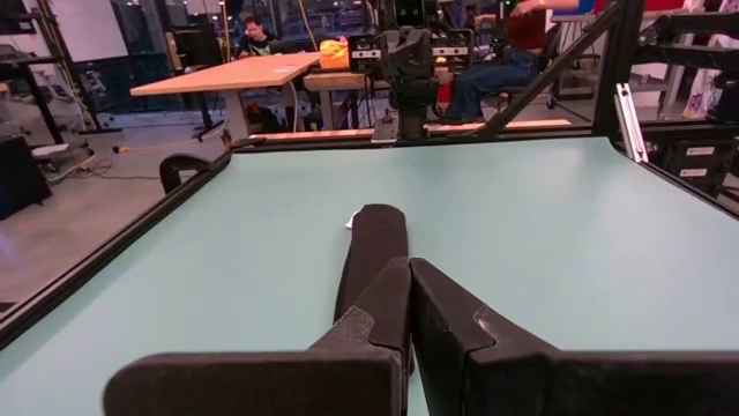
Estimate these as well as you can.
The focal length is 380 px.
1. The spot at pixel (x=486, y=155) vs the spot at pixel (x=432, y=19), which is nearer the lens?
spot at pixel (x=432, y=19)
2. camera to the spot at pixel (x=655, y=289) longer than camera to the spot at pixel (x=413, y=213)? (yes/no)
No.
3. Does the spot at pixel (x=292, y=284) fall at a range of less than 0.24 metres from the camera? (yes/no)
No.
